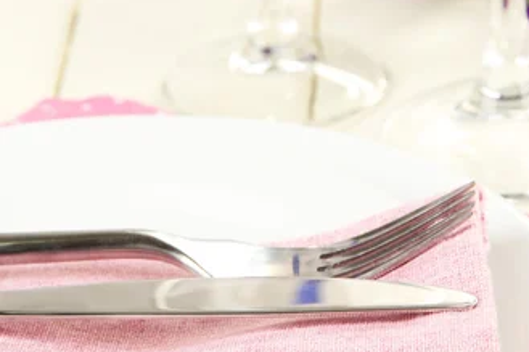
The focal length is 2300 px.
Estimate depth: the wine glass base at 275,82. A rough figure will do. Estimated at 67 centimeters.
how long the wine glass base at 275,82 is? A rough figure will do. Somewhere around 7 centimeters.
